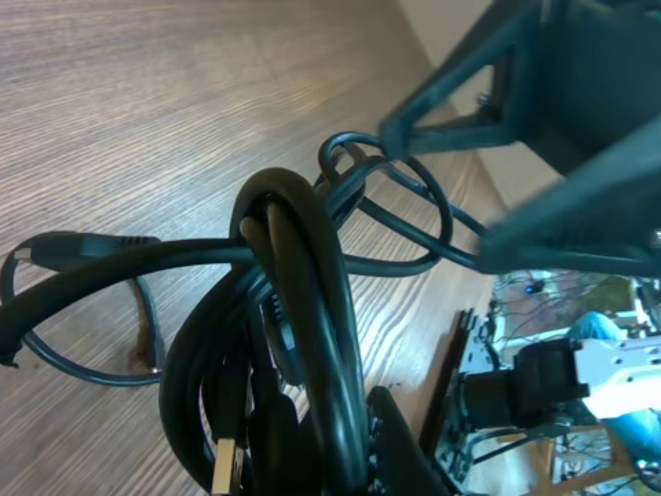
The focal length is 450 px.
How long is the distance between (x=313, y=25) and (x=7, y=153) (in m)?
0.409

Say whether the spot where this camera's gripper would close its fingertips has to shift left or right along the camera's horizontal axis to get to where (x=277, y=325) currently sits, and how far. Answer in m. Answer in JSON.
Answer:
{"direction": "left", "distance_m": 0.019}

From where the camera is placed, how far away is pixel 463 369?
53.3 cm

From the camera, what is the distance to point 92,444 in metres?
0.256

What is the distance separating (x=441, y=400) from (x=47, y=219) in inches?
17.36

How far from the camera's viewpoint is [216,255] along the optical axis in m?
0.108

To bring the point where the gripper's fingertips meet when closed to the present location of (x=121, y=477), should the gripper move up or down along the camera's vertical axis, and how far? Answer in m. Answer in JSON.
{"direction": "down", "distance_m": 0.098}

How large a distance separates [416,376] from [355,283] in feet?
0.442

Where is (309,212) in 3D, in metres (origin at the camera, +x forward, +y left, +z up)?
(0.082, 0.004, 0.006)

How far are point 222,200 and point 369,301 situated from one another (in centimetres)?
19.5

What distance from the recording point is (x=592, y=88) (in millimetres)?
159

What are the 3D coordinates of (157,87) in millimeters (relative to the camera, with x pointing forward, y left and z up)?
(362, 137, 127)

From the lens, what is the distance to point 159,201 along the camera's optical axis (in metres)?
0.333

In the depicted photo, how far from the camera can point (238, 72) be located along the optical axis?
1.438 ft

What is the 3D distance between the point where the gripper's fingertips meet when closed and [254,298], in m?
0.036

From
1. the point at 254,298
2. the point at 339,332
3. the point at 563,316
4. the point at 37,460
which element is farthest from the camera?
the point at 563,316

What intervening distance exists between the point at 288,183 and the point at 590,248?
111mm

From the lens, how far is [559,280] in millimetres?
2373

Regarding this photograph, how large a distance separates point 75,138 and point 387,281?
0.336 m

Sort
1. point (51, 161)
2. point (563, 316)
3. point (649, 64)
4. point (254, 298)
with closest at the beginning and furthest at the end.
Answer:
1. point (254, 298)
2. point (649, 64)
3. point (51, 161)
4. point (563, 316)

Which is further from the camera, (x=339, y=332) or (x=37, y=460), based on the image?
(x=37, y=460)

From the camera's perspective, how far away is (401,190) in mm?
606

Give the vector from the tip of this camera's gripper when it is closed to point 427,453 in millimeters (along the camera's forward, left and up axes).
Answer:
(358, -95, -178)

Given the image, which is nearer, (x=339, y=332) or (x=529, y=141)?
(x=339, y=332)

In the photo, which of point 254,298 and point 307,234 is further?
point 254,298

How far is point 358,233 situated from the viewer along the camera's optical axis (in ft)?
1.654

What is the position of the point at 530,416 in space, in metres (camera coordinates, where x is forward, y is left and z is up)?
(0.437, -0.203, -0.171)
